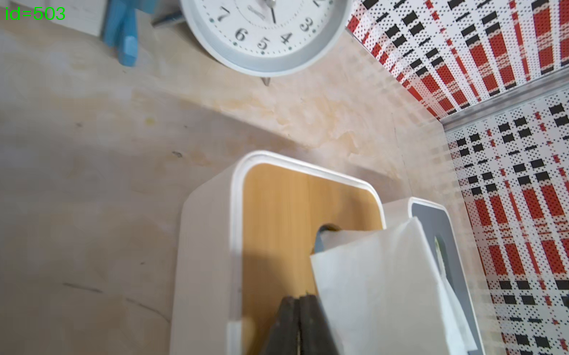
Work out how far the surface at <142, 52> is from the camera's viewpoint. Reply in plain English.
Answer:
Somewhere near 15.1 centimeters.
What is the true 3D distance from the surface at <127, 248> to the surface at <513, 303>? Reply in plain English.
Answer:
81.5 centimeters
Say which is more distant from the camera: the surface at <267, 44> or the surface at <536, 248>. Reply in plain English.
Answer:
The surface at <536, 248> is the more distant one.
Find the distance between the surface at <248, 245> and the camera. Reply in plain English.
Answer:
Depth: 9.5 centimeters.
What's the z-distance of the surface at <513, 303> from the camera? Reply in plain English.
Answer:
Somewhere near 56.7 centimeters.
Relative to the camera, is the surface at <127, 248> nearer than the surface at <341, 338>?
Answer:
no
